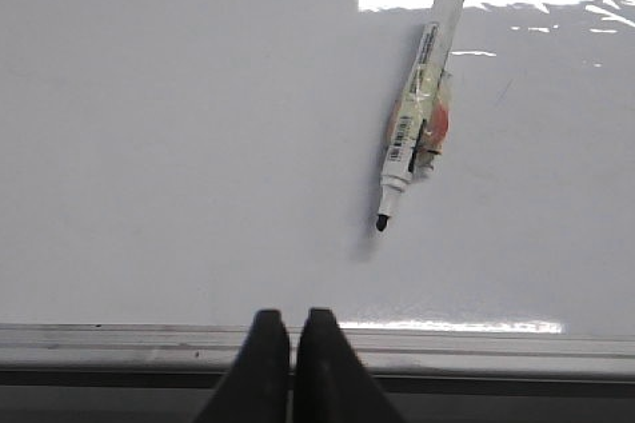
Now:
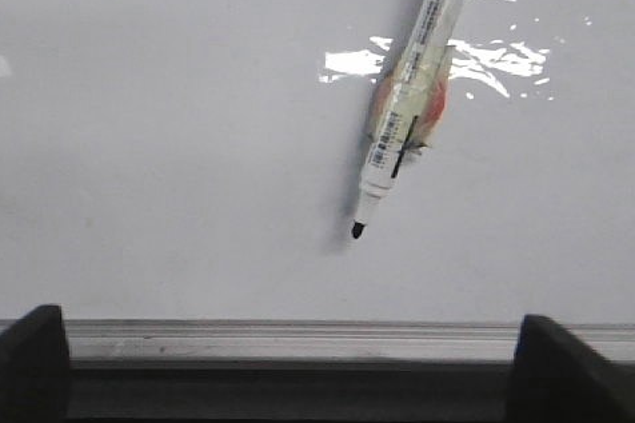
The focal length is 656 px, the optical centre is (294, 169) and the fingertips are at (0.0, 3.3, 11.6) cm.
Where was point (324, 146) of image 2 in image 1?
[347, 164]
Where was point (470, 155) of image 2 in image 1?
[476, 173]
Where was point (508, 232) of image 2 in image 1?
[521, 242]
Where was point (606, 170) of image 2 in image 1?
[601, 187]
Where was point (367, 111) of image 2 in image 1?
[383, 132]
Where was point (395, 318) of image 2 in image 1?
[423, 326]
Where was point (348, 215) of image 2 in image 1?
[372, 218]
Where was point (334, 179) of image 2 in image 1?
[358, 193]
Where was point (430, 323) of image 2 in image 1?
[458, 332]
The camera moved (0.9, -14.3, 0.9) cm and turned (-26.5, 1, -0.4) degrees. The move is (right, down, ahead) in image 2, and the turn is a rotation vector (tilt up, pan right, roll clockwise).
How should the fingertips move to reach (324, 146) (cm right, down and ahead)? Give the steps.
In image 1: (347, 164)
Lens distortion: small
With the camera's turn undone = (347, 164) rotated by (26.5, -1, 0.4) degrees = (342, -164)
Parallax in y = -164 - 146 = -310 px
Pixels from centre = -164 - 169 = -333 px
Depth = (focal length × move down - pixels from centre × move ahead) / parallax = (656 × (-14.3) - (-333) × 0.9) / (-310) = (-9380.8 - (-299.7)) / (-310) = -9081.1 / (-310) = 29.3 cm
Right of the camera = (x - centre x) × depth / focal length = (324 - 294) × 29.3 / 656 = 1.3 cm
Down from the camera = (y - centre y) × depth / focal length = (146 - 169) × 29.3 / 656 = -1.0 cm
From the fingertips = (right, down, depth) - fingertips = (1.3, -1.0, 29.3) - (0.0, 3.3, 11.6) = (1.3, -4.3, 17.7) cm
Between the fingers? no
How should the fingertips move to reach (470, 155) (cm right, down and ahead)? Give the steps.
In image 1: (476, 173)
Lens distortion: small
With the camera's turn undone = (476, 173) rotated by (26.5, -1, 0.4) degrees = (484, -151)
Parallax in y = -151 - 155 = -306 px
Pixels from centre = -151 - 169 = -320 px
Depth = (focal length × move down - pixels from centre × move ahead) / parallax = (656 × (-14.3) - (-320) × 0.9) / (-306) = (-9380.8 - (-288)) / (-306) = -9092.8 / (-306) = 29.7 cm
Right of the camera = (x - centre x) × depth / focal length = (470 - 294) × 29.7 / 656 = 8.0 cm
Down from the camera = (y - centre y) × depth / focal length = (155 - 169) × 29.7 / 656 = -0.6 cm
From the fingertips = (right, down, depth) - fingertips = (8.0, -0.6, 29.7) - (0.0, 3.3, 11.6) = (8.0, -3.9, 18.1) cm
Between the fingers? no
